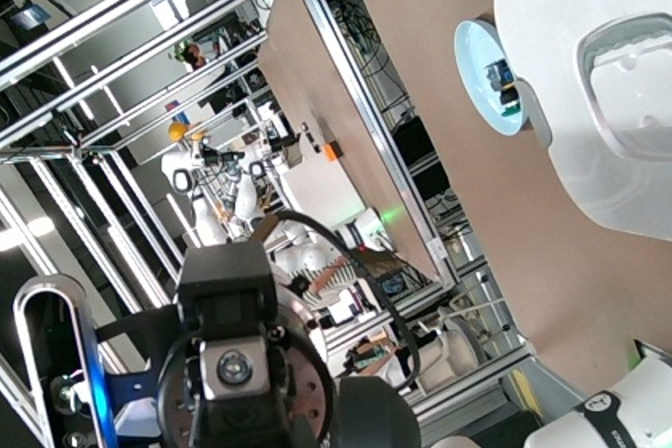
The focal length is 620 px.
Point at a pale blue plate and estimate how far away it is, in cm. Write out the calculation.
Location: (476, 40)
Edge pixels: (466, 20), (507, 135)
Apparent span = √((507 − 466)² + (135 − 20)²) = 122 px
Real span ≈ 18.7 cm
Depth = focal length × real span / apparent span = 620 × 18.7 / 122 = 95.0 cm
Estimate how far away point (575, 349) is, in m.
1.278
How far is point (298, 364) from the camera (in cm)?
26.4
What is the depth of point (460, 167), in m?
1.369
